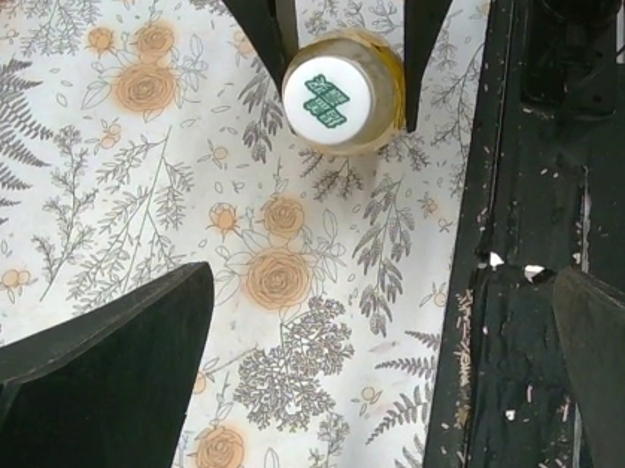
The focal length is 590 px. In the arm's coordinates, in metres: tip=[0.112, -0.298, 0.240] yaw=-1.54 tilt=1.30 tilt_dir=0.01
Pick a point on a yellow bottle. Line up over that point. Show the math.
Yellow bottle: pixel (343, 85)
Spot straight below the gripper: (360, 390)
Error right in the picture ~ -0.013 m
Error up in the picture ~ 0.071 m
Picture right, in the arm's axes = (cos(yaw), sin(yaw)) = (cos(-1.54), sin(-1.54)) = (0.031, -1.000)
Picture up, in the arm's axes = (-sin(yaw), cos(yaw)) = (1.000, 0.031)
Move = error right * picture right + error up * picture up = -0.013 * (0.031, -1.000) + 0.071 * (1.000, 0.031) = (0.071, 0.015) m
Target = tip + move = (0.112, -0.298) + (0.071, 0.015) = (0.183, -0.283) m
Distance to move = sqrt(0.071**2 + 0.015**2) = 0.073 m
Lined up already (within 0.02 m)? 0.073 >= 0.02, so no
